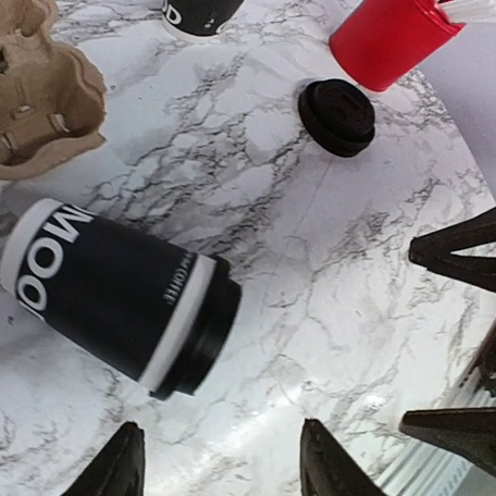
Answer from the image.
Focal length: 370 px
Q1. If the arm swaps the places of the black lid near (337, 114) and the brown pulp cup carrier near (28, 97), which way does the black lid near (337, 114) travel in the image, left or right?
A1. Left.

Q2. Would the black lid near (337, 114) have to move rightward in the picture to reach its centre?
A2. No.

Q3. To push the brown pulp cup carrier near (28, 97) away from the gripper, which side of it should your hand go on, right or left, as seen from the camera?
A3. Right.

